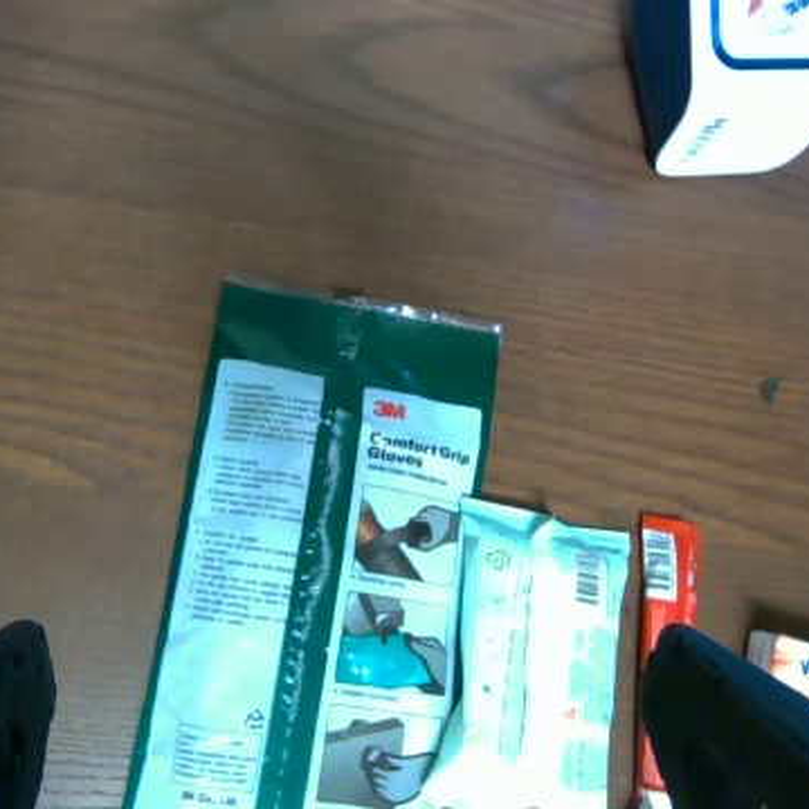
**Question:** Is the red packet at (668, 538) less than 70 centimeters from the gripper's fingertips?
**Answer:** yes

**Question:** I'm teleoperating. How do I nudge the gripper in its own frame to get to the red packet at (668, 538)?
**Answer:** right 15.9 centimeters, down 14.2 centimeters, forward 22.0 centimeters

